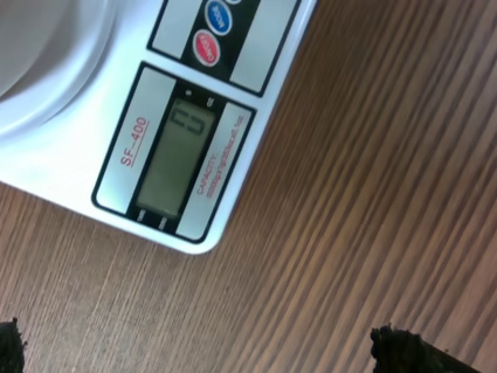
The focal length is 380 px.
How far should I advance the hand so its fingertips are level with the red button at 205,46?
11.2 cm
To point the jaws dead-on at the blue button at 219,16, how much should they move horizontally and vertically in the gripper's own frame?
right: 0.6 cm / up: 7.6 cm
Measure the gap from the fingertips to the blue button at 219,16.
13.9 cm
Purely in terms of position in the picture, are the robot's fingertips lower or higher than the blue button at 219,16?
lower
